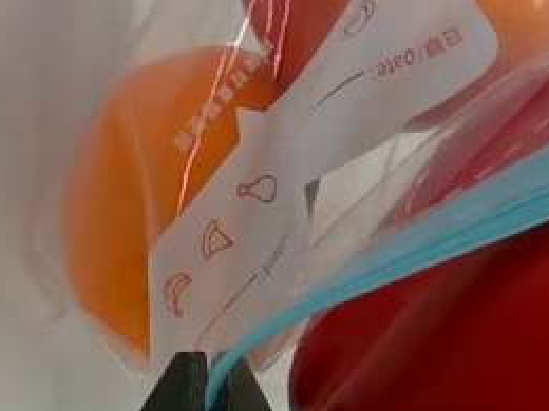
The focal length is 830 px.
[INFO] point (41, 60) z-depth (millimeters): 242
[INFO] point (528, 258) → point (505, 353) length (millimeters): 12
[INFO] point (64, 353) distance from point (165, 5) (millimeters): 116
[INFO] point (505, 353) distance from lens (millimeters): 100
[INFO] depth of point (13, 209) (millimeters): 233
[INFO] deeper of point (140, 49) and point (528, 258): point (140, 49)
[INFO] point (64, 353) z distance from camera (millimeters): 245
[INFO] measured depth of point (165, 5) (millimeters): 271
